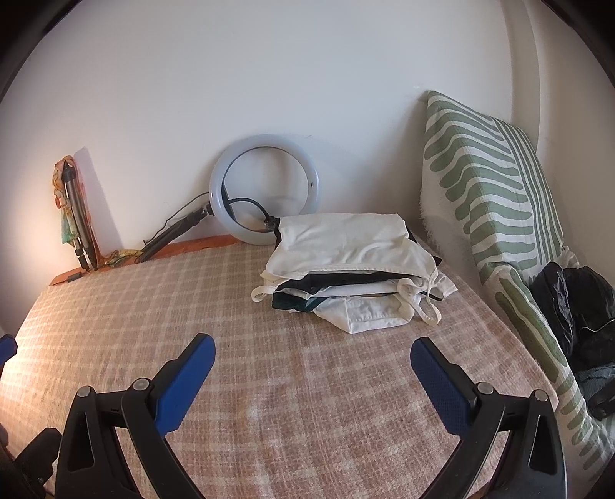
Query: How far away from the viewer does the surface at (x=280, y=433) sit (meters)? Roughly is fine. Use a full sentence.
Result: The photo places the surface at (x=280, y=433) at a depth of 0.20 meters.
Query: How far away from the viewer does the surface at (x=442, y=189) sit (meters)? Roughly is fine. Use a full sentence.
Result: The photo places the surface at (x=442, y=189) at a depth of 0.51 meters.
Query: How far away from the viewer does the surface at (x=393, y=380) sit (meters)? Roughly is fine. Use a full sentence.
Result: The photo places the surface at (x=393, y=380) at a depth of 0.25 meters.
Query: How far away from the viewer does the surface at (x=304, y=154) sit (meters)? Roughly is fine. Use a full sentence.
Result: The photo places the surface at (x=304, y=154) at a depth of 0.49 meters.
